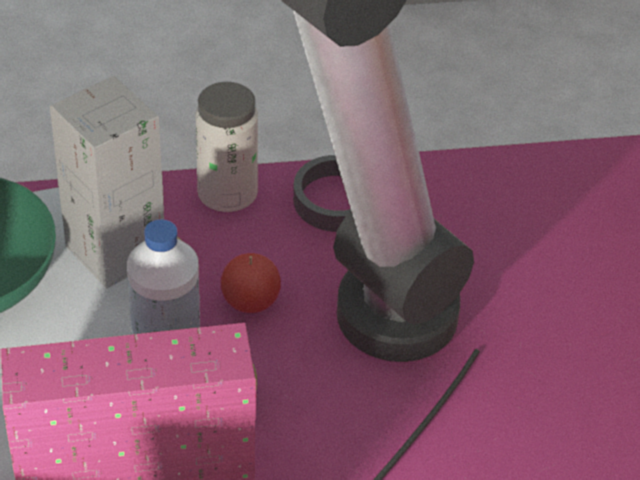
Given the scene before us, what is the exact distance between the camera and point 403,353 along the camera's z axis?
1633 millimetres

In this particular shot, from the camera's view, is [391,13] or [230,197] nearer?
[391,13]

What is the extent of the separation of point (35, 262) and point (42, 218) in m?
0.045

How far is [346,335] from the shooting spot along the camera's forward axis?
5.438 feet

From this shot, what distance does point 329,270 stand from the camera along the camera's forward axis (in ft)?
5.669

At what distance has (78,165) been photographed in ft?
5.273

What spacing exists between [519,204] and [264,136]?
124.2 cm

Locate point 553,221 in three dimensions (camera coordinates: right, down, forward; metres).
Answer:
(0.247, -0.020, 1.787)

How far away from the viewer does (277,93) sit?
3076mm

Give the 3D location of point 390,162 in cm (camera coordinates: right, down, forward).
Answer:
(6.0, -6.6, 144.0)

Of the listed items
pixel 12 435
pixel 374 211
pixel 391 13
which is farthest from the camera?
pixel 374 211

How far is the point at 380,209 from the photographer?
1.493 m

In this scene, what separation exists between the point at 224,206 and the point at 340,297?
0.186m

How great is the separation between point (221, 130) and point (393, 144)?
1.033ft

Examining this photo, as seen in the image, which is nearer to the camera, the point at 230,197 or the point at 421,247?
the point at 421,247

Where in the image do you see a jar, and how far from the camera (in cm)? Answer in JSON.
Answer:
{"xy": [227, 146], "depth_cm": 170.5}

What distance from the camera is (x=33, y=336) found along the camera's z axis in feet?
5.425

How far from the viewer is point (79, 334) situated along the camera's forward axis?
1.657 metres
